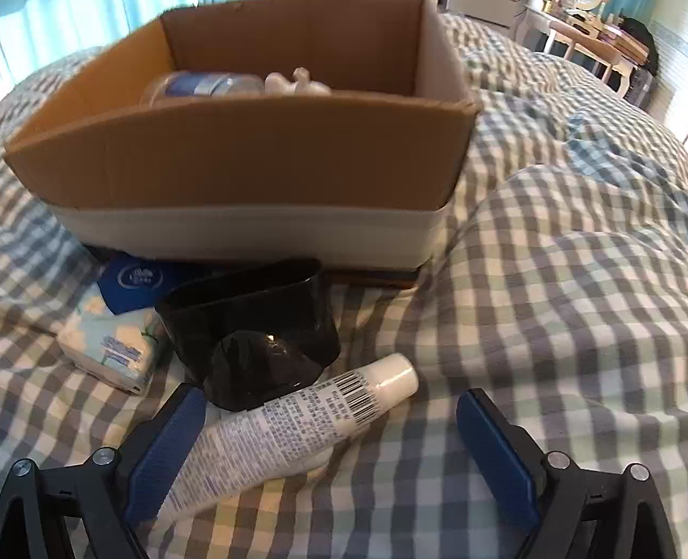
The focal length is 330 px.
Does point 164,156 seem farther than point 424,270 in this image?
No

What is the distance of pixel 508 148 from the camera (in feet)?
0.74

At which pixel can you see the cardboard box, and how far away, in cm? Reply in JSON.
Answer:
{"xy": [246, 161], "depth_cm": 10.1}

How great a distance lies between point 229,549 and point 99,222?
165 mm

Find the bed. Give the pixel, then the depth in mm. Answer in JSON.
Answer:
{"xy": [574, 285], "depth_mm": 134}

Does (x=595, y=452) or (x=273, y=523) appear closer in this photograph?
(x=595, y=452)

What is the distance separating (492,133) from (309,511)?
0.938 feet

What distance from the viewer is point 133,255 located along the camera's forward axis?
15.8 centimetres

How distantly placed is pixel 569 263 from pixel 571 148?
0.589 ft

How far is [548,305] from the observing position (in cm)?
13.2

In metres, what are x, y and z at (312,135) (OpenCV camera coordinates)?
(-0.009, -0.043, 0.092)

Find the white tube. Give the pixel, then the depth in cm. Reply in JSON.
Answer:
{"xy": [290, 424], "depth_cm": 11.1}

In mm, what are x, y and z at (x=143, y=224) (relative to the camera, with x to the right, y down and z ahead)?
(-92, -27, 132)

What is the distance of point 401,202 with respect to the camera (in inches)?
4.52

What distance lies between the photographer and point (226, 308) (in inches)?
4.70

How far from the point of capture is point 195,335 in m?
0.12

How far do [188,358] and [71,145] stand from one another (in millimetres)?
104

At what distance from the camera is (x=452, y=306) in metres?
0.15

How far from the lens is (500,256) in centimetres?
16.3

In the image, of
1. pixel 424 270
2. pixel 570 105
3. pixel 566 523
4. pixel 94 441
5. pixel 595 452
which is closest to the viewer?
pixel 566 523
